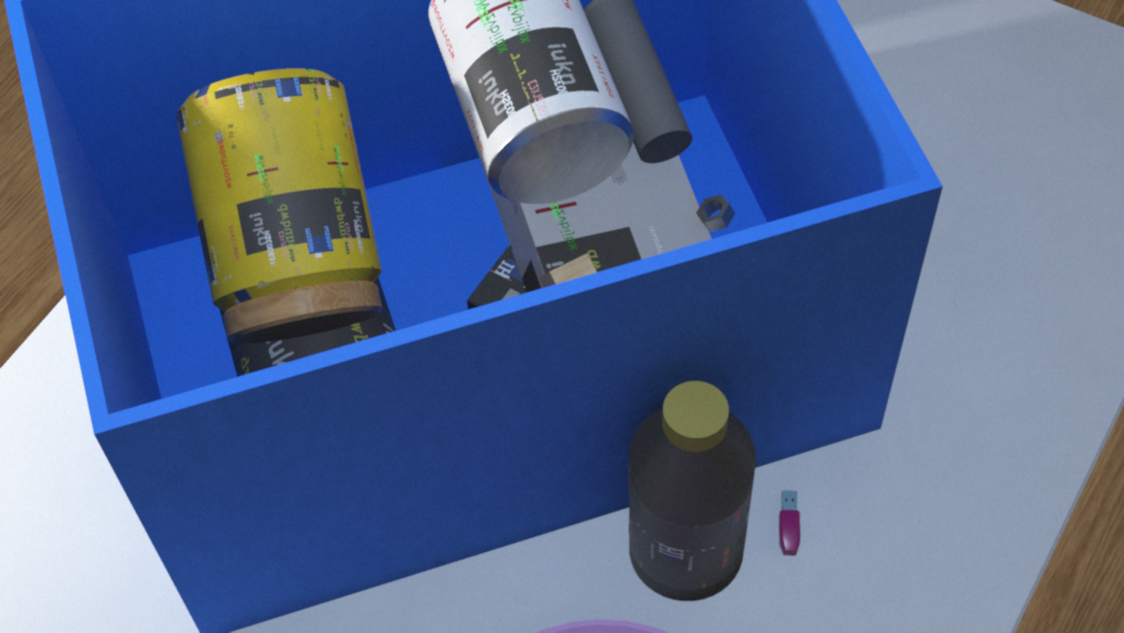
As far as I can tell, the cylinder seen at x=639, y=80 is 88 cm from the camera.
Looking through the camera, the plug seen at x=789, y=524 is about 91 cm away.
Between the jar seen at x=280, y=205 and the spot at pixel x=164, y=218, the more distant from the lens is the spot at pixel x=164, y=218.
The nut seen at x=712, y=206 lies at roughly 89 cm from the camera.
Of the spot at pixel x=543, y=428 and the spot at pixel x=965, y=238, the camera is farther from the spot at pixel x=965, y=238.
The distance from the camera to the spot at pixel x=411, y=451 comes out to 80 cm.
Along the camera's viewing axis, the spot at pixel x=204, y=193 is 82 cm out.
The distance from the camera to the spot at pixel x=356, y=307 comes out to 82 cm.
